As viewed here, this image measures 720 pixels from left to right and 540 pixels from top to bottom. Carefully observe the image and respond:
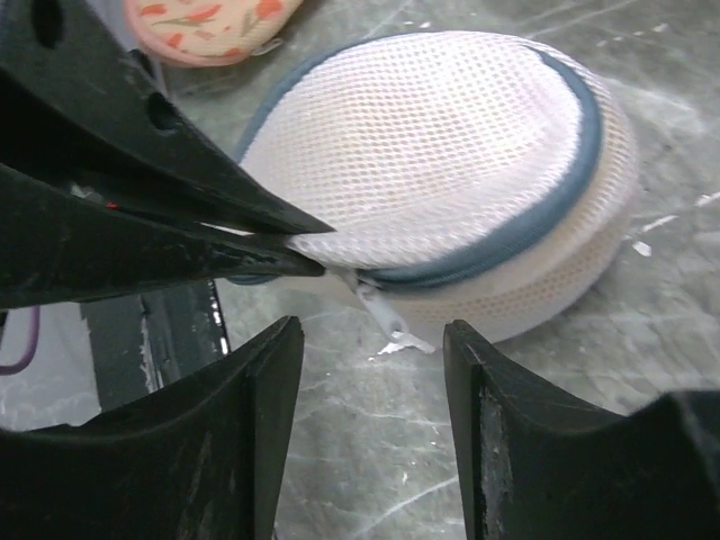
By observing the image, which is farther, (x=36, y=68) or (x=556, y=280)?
(x=556, y=280)

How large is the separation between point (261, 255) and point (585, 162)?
0.104 m

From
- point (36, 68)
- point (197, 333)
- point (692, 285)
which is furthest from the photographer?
point (197, 333)

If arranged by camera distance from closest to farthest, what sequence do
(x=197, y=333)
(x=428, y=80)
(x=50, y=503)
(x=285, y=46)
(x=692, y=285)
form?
(x=50, y=503) < (x=428, y=80) < (x=692, y=285) < (x=197, y=333) < (x=285, y=46)

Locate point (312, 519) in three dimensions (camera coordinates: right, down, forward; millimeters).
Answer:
(-28, 145, 286)

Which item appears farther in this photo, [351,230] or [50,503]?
[351,230]

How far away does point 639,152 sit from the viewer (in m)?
0.252

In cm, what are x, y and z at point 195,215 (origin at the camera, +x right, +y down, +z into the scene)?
(-4.1, -1.4, 12.6)

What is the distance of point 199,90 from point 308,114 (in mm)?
261

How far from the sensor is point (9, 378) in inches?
16.74

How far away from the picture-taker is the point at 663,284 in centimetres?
23.3

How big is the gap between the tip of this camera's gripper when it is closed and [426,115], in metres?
0.083

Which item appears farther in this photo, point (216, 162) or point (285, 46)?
point (285, 46)

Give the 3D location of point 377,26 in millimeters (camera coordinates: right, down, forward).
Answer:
(13, -174, 346)

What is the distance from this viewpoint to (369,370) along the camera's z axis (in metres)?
0.291

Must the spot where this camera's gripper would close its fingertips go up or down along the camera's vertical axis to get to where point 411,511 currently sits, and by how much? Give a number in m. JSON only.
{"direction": "down", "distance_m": 0.113}

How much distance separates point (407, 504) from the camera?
0.264 metres

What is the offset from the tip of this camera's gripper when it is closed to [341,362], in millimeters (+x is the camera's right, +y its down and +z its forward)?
(-15, 39, 151)

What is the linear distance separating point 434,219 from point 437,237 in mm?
11

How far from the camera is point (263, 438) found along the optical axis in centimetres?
10.5

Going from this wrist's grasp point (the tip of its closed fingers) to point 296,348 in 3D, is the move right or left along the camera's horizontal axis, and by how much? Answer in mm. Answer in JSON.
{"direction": "left", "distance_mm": 22}

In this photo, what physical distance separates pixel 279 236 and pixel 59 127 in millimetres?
70

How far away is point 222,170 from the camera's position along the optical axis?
12.1 centimetres

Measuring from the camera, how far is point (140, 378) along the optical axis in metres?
0.359

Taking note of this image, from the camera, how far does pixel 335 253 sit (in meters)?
0.146

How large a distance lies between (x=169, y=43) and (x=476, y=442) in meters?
0.391

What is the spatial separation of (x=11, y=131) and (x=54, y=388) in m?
0.385
